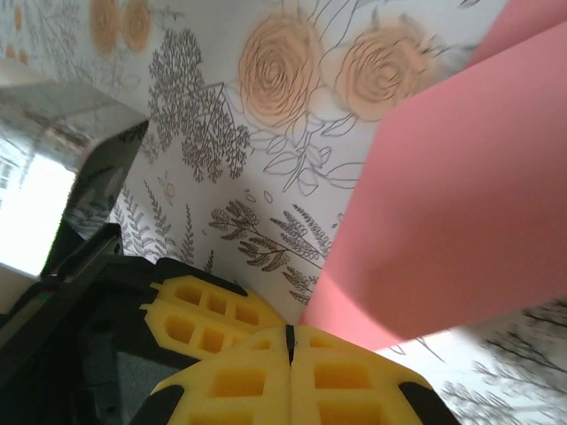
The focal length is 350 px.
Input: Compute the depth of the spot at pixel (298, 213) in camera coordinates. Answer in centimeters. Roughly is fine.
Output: 13 cm.
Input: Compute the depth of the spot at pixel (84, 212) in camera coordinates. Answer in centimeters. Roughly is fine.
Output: 10 cm.
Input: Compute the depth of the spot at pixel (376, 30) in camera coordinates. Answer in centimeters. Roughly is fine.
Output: 10 cm.
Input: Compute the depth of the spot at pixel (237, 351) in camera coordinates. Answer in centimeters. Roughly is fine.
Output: 8 cm.
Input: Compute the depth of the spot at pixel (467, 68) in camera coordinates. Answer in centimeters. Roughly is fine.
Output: 9 cm.
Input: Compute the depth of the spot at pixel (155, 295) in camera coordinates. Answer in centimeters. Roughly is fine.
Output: 12 cm.
